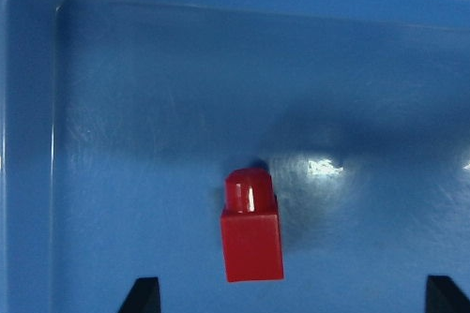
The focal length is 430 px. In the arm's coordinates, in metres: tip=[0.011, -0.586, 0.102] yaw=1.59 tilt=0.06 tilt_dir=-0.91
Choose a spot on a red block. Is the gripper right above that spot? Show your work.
Red block: at (250, 217)
Going straight down, the gripper lands at: (290, 200)
Gap right in the image ≈ -0.022 m
Gap up in the image ≈ 0.001 m
Image right, in the arm's axes = (cos(yaw), sin(yaw)) = (cos(1.59), sin(1.59)) = (-0.019, 1.000)
Image up, in the arm's axes = (-sin(yaw), cos(yaw)) = (-1.000, -0.019)
Move = gap right * image right + gap up * image up = -0.022 * (-0.019, 1.000) + 0.001 * (-1.000, -0.019) = (-0.001, -0.022) m
New position = tip + move = (0.011, -0.586) + (-0.001, -0.022) = (0.010, -0.608) m
Length of the move = sqrt((-0.001)^2 + (-0.022)^2) = 0.022 m
Lined up (within 0.02 m)? 0.022 >= 0.02, so no
